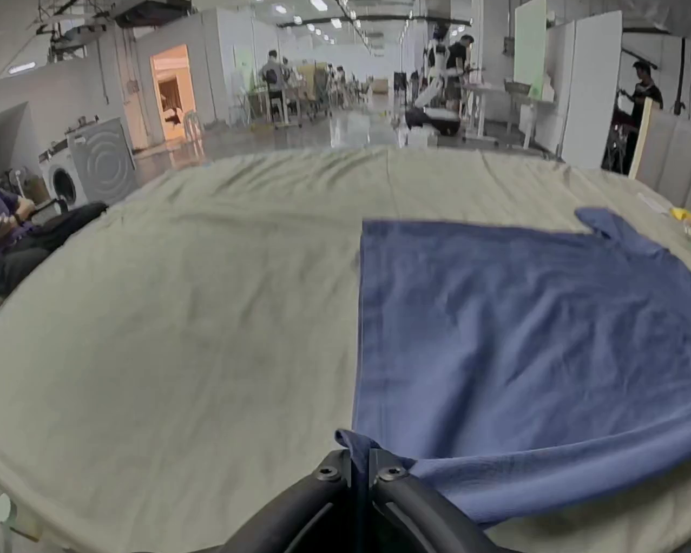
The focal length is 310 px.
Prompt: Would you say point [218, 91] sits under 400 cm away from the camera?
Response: no

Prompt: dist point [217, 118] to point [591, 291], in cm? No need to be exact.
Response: 751

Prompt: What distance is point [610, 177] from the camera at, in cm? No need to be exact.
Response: 86

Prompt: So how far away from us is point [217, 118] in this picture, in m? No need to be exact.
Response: 6.08

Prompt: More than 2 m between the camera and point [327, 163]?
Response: no

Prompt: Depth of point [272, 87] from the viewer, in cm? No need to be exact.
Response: 510

